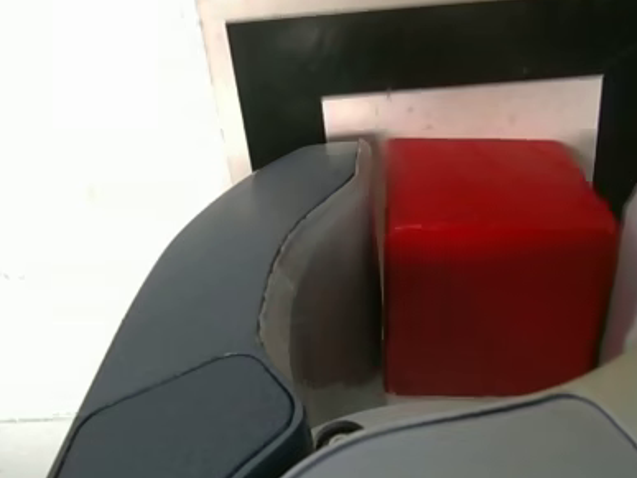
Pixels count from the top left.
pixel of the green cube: Not in frame
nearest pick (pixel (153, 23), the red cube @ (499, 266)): The red cube @ (499, 266)
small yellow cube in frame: No
